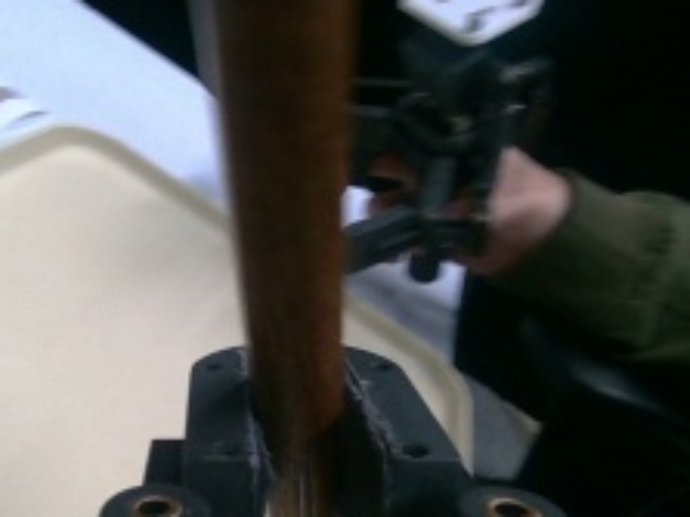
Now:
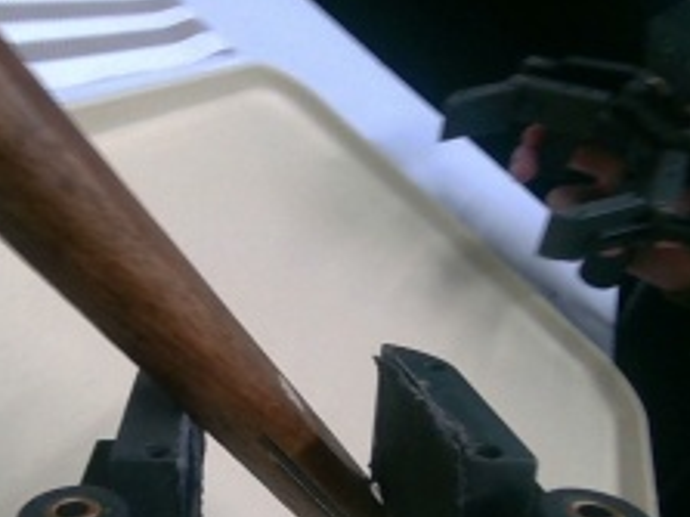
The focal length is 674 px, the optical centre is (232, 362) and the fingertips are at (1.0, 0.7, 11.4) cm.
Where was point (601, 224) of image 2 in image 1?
[377, 237]
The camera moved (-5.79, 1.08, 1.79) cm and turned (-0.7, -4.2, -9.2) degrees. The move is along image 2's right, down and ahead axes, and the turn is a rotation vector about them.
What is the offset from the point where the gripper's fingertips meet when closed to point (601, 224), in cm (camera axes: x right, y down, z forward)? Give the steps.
In image 1: (377, 237)
Lens distortion: small
With the camera's turn undone = (377, 237) rotated by (0.7, 4.2, 9.2) degrees = (449, 255)
Shift in x = 449 − 601 = -152 px
Pixels from centre = 449 − 232 = 217 px
Depth = (focal length × move right − pixels from centre × move ahead) ÷ shift = (674 × (-5.79) − 217 × 1.79) ÷ (-152) = (-3902.46 − 388.43) ÷ (-152) = -4290.89 ÷ (-152) = 28.2 cm
Right of the camera ≈ 15.6 cm
Down from the camera ≈ -5.8 cm
Offset = (right, down, depth) − fingertips = (15.6, -5.8, 28.2) − (1.0, 0.7, 11.4) = (14.6, -6.5, 16.8) cm
If I closed now, would that point be between the fingertips? no
